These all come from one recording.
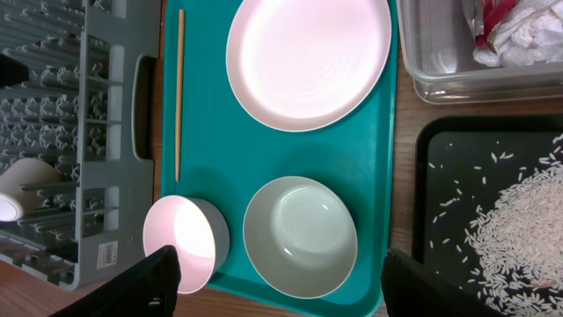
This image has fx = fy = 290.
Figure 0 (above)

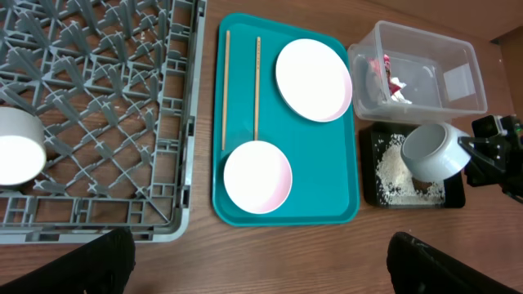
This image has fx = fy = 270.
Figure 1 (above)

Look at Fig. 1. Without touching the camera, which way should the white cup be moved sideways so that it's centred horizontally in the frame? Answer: Left
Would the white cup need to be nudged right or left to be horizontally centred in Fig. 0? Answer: Right
